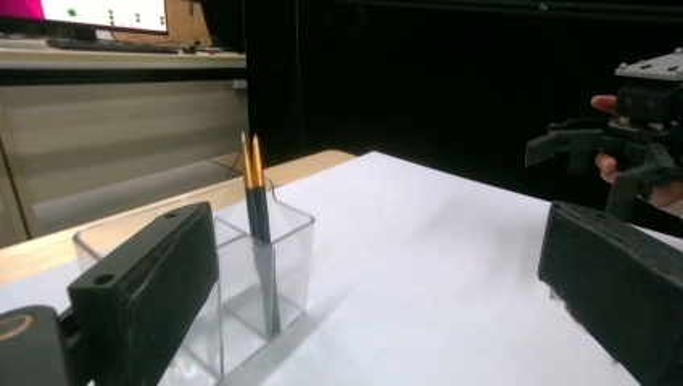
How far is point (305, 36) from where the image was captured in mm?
1434

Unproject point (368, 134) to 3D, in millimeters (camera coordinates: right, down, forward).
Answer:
(112, -253, 1506)

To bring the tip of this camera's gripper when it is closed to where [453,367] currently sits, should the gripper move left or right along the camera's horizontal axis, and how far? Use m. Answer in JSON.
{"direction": "right", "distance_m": 0.070}

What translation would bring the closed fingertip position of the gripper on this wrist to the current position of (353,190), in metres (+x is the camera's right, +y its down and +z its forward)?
(0.008, -0.011, 0.408)

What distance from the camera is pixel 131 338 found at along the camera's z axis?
0.059 m

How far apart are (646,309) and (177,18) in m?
4.002

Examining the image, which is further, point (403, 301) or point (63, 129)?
point (63, 129)

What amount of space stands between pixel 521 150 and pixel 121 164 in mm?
1537

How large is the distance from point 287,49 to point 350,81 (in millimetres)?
290

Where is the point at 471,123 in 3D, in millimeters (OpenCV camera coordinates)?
(455, -247, 1228)

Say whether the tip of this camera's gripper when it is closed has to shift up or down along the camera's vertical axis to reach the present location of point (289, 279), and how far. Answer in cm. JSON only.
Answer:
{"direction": "down", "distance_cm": 5.3}

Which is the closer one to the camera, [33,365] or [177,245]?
[33,365]

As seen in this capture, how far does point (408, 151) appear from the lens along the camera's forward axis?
141.0 cm

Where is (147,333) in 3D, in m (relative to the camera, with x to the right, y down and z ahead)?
(-0.036, 0.026, 0.063)

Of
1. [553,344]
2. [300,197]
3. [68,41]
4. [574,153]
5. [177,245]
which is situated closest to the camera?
[177,245]

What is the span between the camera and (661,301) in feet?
0.207

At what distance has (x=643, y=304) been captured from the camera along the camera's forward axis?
66 millimetres

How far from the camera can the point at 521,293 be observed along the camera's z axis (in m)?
0.337

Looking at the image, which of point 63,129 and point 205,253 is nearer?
point 205,253

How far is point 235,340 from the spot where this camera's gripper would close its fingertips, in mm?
153

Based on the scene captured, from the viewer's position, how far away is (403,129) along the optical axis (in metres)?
1.397

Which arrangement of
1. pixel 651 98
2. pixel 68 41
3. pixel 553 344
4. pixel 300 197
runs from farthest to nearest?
pixel 68 41 → pixel 300 197 → pixel 651 98 → pixel 553 344

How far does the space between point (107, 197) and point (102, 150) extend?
335mm

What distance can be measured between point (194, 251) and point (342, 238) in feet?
1.041

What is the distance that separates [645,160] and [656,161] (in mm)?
34

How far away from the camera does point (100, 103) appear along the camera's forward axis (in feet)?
4.299

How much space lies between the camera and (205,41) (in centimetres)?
210.5
